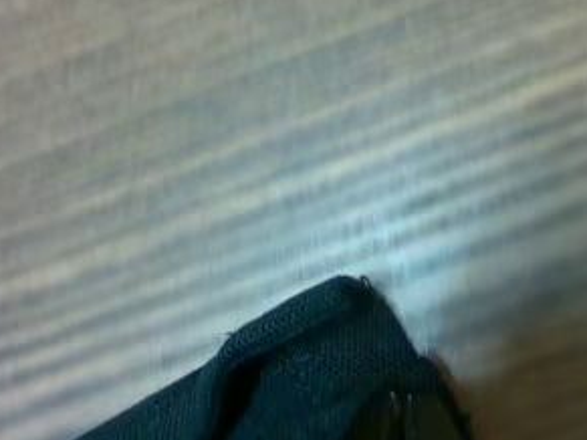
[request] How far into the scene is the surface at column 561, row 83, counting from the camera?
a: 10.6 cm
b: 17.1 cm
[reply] a
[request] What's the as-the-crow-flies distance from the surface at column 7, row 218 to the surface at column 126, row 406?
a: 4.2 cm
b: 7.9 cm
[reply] a
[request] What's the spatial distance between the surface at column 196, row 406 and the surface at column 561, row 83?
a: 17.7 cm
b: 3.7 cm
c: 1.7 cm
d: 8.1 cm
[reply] d
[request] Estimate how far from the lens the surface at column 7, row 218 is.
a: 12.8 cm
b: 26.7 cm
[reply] a
